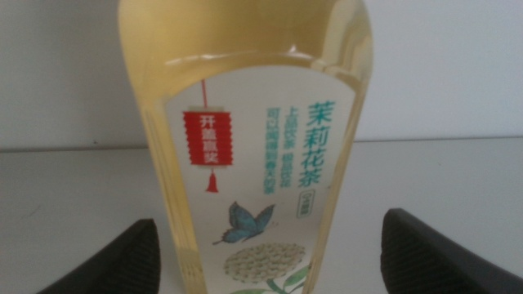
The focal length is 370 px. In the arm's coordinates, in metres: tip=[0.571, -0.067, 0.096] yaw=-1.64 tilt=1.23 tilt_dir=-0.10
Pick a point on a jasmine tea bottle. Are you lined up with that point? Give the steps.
Jasmine tea bottle: at (245, 147)
Where the gripper would land, going straight down: (273, 243)
Error right in the picture ≈ -0.011 m
Error up in the picture ≈ 0.002 m
Picture right, in the arm's axes = (cos(yaw), sin(yaw)) = (cos(-1.64), sin(-1.64)) = (-0.069, -0.998)
Picture up, in the arm's axes = (-sin(yaw), cos(yaw)) = (0.998, -0.069)
Move = error right × picture right + error up × picture up = -0.011 × (-0.069, -0.998) + 0.002 × (0.998, -0.069) = (0.003, 0.011) m
Goal = tip + move = (0.571, -0.067) + (0.003, 0.011) = (0.574, -0.056) m
Distance to move = √(0.003² + 0.011²) = 0.011 m
Lined up (within 0.02 m)? 0.011 < 0.02, so yes
